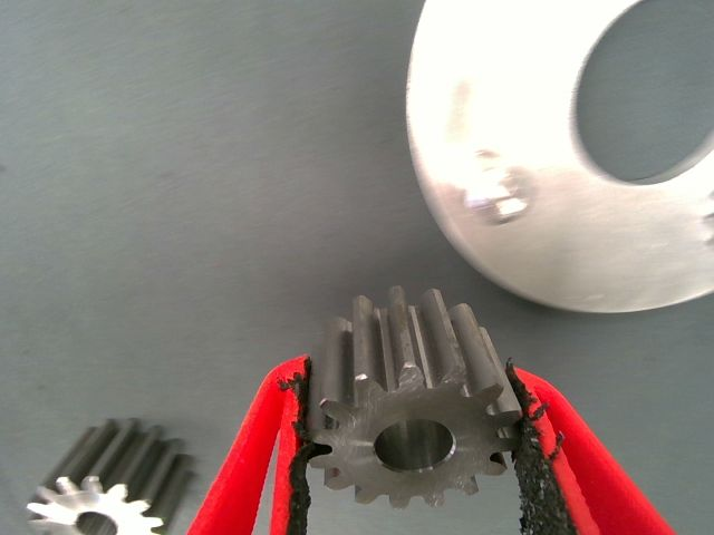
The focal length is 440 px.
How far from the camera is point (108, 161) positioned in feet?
0.454

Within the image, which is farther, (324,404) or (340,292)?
(340,292)

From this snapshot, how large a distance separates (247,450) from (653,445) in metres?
0.186

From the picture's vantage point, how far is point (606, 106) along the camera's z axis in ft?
0.421

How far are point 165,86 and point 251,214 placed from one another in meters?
0.045

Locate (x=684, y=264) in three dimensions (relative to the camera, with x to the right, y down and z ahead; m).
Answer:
(0.105, -0.003, 0.142)

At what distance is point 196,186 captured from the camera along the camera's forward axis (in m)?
0.142

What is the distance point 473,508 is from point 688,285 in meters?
0.132

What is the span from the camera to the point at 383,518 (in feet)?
0.672

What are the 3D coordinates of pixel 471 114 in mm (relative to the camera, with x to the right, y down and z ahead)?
(31, -46, 125)

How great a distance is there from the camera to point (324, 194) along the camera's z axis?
14.2 cm

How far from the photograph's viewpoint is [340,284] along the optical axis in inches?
6.11

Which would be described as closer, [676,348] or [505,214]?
[505,214]

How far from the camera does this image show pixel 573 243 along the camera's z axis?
141 millimetres

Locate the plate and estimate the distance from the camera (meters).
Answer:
[558,261], 0.144 meters

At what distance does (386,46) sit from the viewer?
0.405ft

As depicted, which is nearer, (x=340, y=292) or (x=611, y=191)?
(x=611, y=191)

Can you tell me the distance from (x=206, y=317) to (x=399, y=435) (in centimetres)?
10.0

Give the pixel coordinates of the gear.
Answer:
(411, 420)
